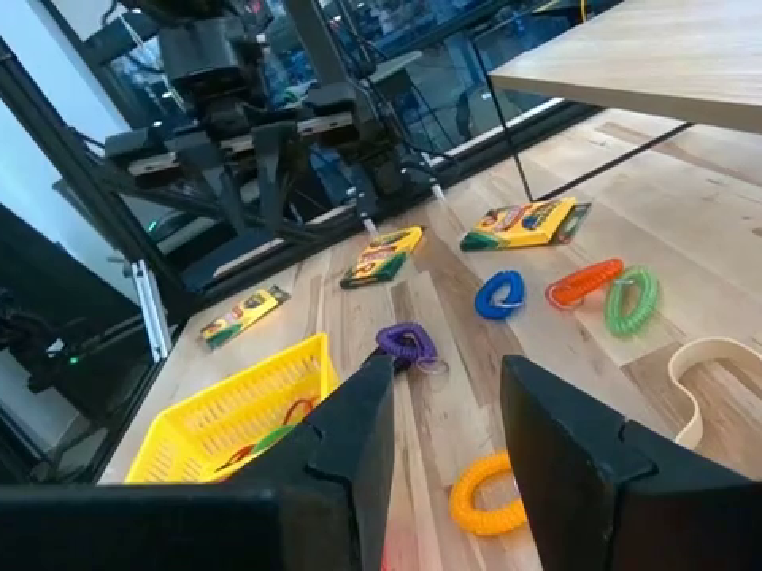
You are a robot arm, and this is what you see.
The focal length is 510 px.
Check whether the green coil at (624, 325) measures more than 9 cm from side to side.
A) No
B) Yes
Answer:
A
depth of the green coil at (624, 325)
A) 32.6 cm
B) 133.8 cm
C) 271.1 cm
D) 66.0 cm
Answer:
A
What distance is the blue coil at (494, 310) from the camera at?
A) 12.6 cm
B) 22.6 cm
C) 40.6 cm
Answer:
C
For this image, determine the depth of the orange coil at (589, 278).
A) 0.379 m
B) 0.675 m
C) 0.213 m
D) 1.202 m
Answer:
A
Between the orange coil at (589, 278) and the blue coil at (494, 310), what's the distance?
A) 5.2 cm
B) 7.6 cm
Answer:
B
